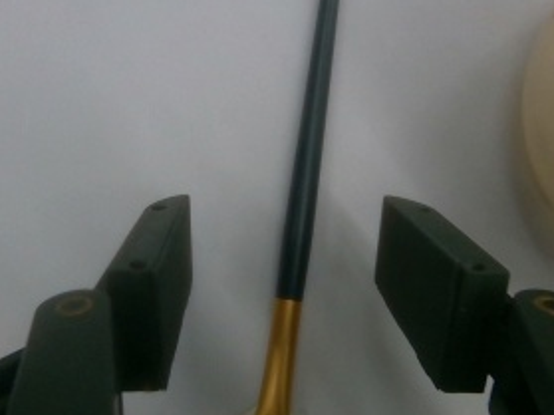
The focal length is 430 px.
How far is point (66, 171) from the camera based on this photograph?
0.405ft

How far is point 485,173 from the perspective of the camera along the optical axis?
134 mm

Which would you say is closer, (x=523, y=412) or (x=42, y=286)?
(x=523, y=412)

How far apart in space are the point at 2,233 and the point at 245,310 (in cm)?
7.4

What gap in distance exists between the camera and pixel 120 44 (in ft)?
0.421

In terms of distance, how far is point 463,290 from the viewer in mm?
70

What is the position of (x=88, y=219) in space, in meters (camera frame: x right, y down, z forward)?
(-0.055, 0.004, 0.123)

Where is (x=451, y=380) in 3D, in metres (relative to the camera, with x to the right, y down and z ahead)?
(0.029, 0.029, 0.074)

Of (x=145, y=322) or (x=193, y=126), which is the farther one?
(x=193, y=126)

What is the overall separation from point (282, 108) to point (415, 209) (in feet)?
0.188

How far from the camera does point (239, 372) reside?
12.3 centimetres

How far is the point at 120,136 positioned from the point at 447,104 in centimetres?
10.0

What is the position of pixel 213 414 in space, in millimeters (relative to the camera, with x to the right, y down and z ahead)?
(-18, 58, 121)

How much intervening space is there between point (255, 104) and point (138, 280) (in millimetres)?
78

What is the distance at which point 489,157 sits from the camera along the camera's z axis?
0.134 meters

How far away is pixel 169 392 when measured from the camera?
0.120 meters

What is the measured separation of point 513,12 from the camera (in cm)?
14.0

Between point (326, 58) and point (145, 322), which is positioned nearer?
point (145, 322)

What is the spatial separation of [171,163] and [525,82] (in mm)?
101

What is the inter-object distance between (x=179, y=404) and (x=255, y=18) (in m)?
0.116

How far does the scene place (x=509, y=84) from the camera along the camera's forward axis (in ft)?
0.450
